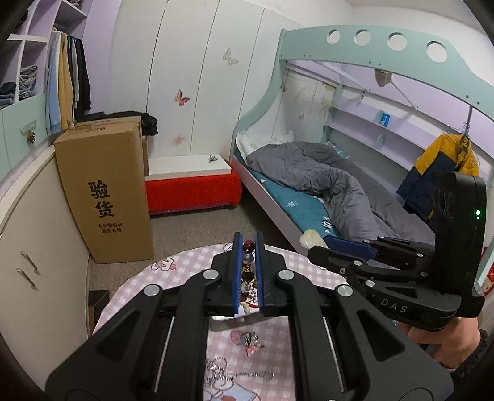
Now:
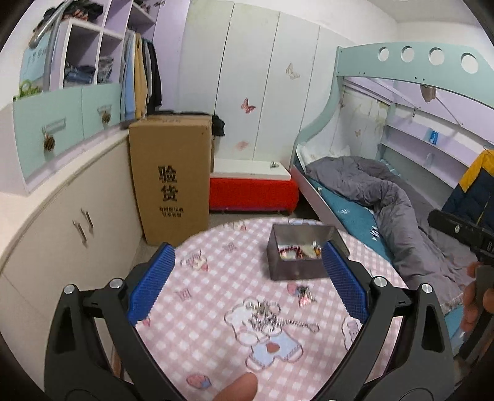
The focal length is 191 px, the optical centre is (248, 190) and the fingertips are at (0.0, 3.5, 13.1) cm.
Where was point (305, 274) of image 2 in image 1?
[249, 319]
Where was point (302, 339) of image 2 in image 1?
[256, 388]
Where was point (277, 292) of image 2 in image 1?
[221, 344]
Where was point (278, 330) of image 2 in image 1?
[229, 384]
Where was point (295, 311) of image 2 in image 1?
[244, 361]
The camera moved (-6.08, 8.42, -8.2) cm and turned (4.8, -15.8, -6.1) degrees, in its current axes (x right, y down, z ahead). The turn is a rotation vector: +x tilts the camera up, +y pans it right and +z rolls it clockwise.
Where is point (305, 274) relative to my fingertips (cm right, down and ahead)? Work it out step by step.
In image 1: (249, 319)
Lens distortion: too large to triangulate
Estimated depth ≈ 31.6 cm
Right of the camera ≈ 10.5 cm
Down from the camera ≈ 15.5 cm
From the fingertips = (right, down, depth) − fingertips = (10.5, 15.5, 31.6) − (0.0, 3.5, 13.1) = (10.5, 12.0, 18.5) cm
Between the fingers? no
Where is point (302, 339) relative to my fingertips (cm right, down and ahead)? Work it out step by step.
In image 1: (256, 388)
Lens distortion: too large to triangulate
Estimated depth ≈ 21.8 cm
Right of the camera ≈ 8.3 cm
Down from the camera ≈ 23.0 cm
From the fingertips = (right, down, depth) − fingertips = (8.3, 23.0, 21.8) − (0.0, 3.5, 13.1) = (8.3, 19.5, 8.7) cm
Between the fingers? no
